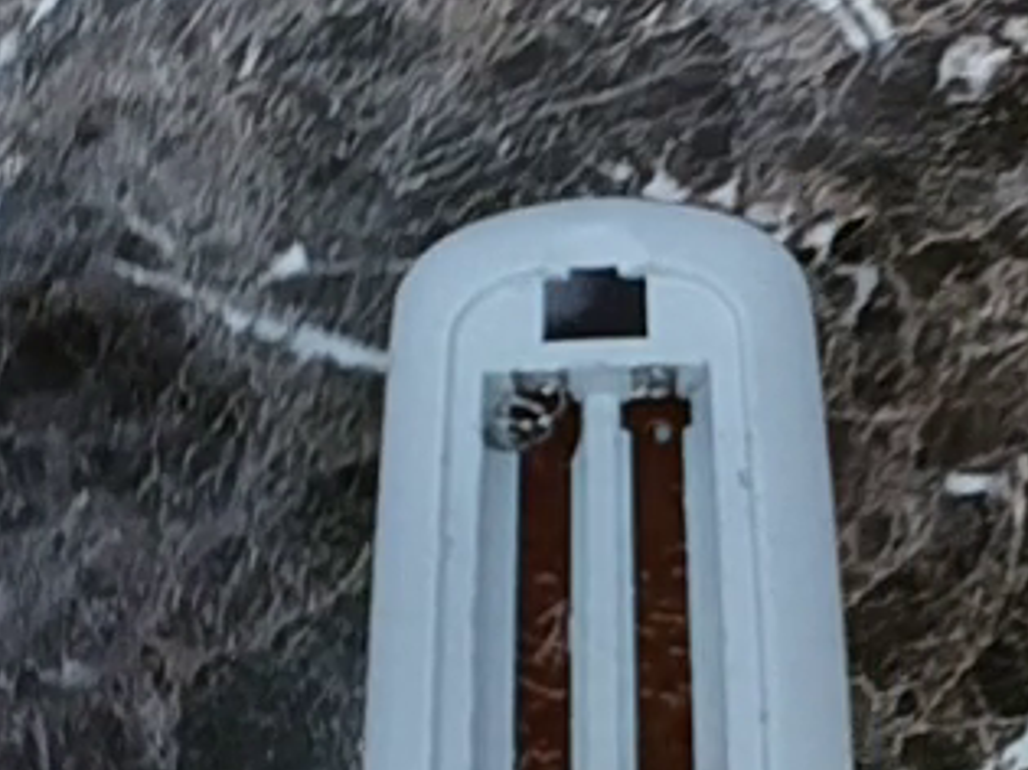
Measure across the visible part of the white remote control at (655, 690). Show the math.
Actual span ~ 4.2 cm
Opposite edges: (367, 690), (846, 690)
Span in pixels = 846 - 367 = 479 px
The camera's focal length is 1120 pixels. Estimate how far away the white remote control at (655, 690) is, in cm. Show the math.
Depth = focal length * actual span / span in pixels = 1120 * 4.2 / 479 = 9.8 cm
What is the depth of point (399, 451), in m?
0.106
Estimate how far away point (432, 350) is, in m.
0.109
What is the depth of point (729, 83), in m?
0.215
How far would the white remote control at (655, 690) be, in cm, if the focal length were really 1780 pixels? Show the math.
Depth = focal length * actual span / span in pixels = 1780 * 4.2 / 479 = 15.6 cm
